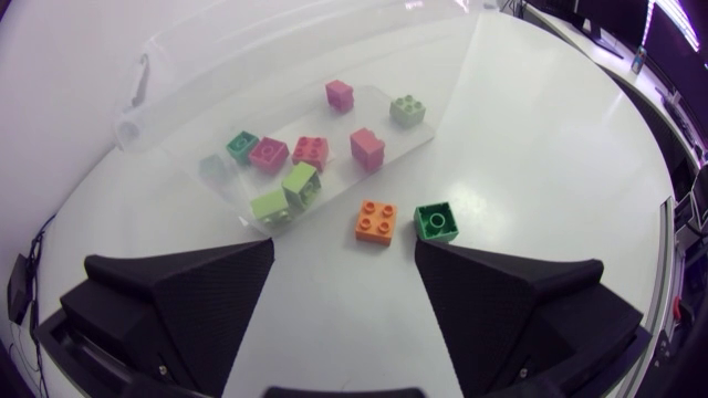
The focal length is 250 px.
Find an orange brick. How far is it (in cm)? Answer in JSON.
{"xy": [376, 220], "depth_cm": 21.0}
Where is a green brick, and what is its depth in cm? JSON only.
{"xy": [436, 222], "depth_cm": 21.0}
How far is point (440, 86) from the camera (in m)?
0.201
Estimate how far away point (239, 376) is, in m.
0.154
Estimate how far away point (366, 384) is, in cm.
14.9
